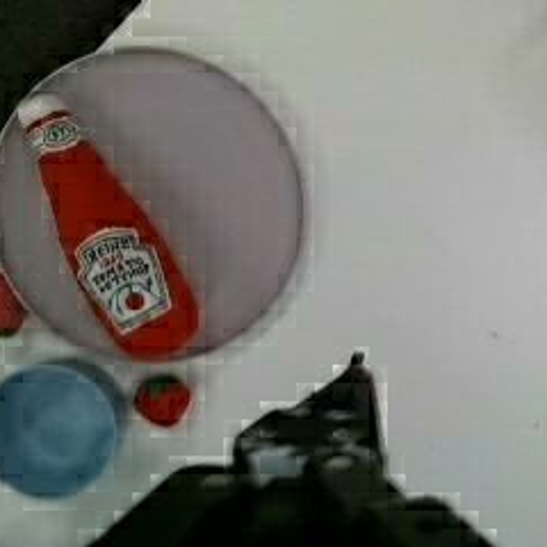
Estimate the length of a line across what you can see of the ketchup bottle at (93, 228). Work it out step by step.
Physical size ≈ 6.1 cm
Edges: (63, 247), (135, 203)
Apparent size = √((135 - 63)² + (247 - 203)²) = 84 px
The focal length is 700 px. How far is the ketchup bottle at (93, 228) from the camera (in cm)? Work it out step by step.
Distance from the camera = focal length × physical size / apparent size = 700 × 6.1 / 84 = 50.8 cm
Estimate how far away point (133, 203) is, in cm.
53.5
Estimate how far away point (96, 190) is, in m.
0.516
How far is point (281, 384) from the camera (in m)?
0.586
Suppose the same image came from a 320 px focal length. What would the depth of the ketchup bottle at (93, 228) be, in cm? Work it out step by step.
Distance from the camera = focal length × physical size / apparent size = 320 × 6.1 / 84 = 23.2 cm
